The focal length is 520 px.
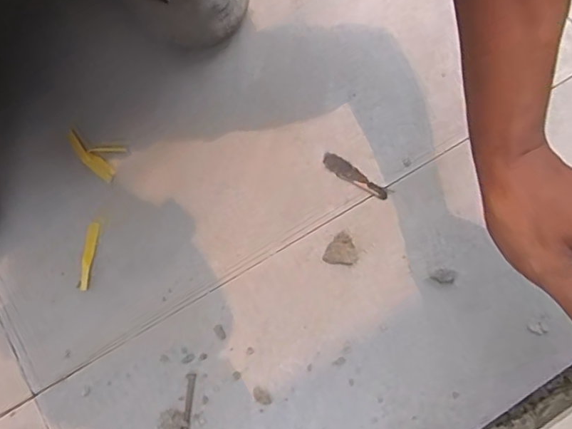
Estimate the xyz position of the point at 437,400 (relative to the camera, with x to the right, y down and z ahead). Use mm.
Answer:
(116, 143, 408)

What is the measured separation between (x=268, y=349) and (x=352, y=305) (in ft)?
0.251

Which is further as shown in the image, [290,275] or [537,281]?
[290,275]

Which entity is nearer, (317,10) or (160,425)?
(160,425)

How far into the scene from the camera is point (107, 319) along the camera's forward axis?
40.8 cm

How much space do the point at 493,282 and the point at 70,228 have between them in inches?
13.90

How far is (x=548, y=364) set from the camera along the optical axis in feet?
1.358

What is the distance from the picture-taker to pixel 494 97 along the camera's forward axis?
0.987ft

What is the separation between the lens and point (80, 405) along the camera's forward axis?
1.276 ft

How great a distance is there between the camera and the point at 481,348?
1.381ft

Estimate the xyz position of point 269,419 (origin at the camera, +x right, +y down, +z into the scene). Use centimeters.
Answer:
(-1.3, 15.6, 39.5)

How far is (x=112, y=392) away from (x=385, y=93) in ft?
1.128

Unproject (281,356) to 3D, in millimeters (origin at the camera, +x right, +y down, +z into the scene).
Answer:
(-4, 112, 409)

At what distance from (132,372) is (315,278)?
163mm

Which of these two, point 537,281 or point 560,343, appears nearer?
point 537,281

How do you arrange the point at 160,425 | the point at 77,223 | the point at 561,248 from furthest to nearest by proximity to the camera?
the point at 77,223
the point at 160,425
the point at 561,248

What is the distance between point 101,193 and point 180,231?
0.250ft

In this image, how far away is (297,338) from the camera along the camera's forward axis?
0.415m

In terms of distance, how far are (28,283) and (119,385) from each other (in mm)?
113

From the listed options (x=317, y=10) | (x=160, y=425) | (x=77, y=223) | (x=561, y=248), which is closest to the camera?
(x=561, y=248)

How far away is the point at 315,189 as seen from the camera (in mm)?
448

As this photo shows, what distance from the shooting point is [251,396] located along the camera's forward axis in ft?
1.307

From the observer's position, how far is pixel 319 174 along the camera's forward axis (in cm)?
45.2
